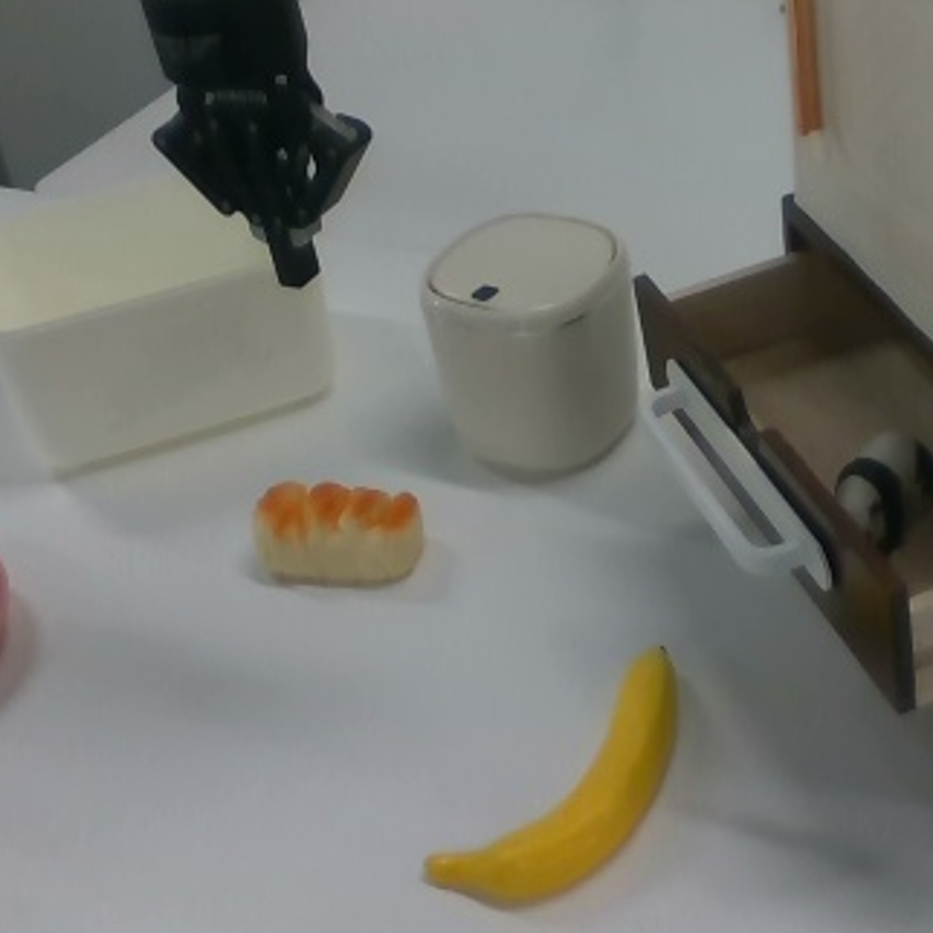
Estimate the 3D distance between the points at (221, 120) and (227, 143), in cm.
1.2
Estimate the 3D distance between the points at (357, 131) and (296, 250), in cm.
8.4
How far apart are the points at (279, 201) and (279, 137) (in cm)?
3.8
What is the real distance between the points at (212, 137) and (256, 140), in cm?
2.8
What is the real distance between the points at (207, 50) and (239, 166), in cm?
7.7
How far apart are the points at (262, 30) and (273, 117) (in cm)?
5.0
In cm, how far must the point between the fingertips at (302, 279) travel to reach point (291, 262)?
2.2
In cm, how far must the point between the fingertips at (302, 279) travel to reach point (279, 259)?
2.2
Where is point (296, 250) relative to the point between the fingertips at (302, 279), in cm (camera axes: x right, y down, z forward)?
0.0, -1.4, -2.1
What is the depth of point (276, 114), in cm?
88.7
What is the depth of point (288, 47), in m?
0.871
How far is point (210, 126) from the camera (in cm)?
90.1
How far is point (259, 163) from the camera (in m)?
0.903
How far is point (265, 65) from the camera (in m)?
0.863
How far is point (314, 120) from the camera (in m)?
0.887
